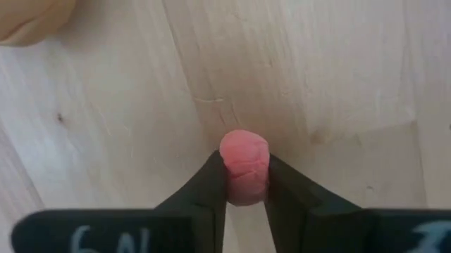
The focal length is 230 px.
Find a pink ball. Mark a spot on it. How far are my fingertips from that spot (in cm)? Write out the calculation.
Where the fingertips would meet: at (247, 164), depth ≈ 10.9 cm
Pink ball: at (243, 147), depth ≈ 9.1 cm
Forward = object depth - fingertip depth = 9.1 - 10.9 = -1.8 cm
Right of the fingertips ≈ -0.3 cm
Down from the fingertips ≈ -1.0 cm
Straight-line distance = √(forward² + right² + down²) = √((-1.8)² + (-0.3)² + (-1.0)²) = 2.1 cm
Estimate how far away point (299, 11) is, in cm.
8.6
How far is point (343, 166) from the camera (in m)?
0.099
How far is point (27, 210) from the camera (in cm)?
10.5
